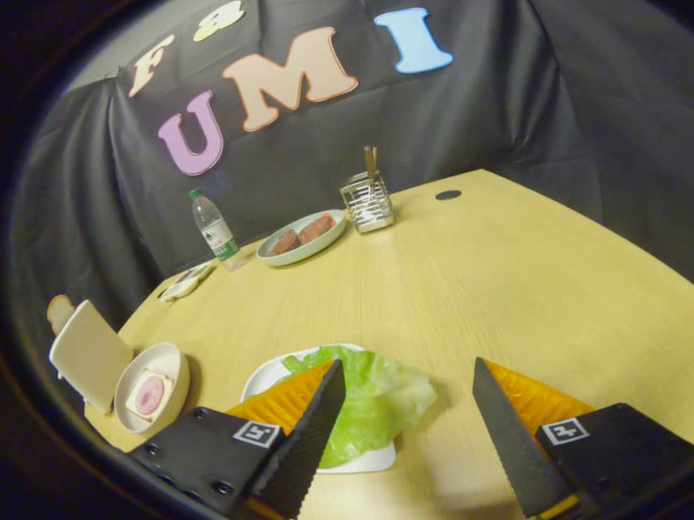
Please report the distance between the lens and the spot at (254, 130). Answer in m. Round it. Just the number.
0.76
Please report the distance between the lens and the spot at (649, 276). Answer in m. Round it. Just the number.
0.13
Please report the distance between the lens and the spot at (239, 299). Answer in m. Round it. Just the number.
0.47
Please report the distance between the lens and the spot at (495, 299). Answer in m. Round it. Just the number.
0.22
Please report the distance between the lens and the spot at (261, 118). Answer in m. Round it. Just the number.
0.74
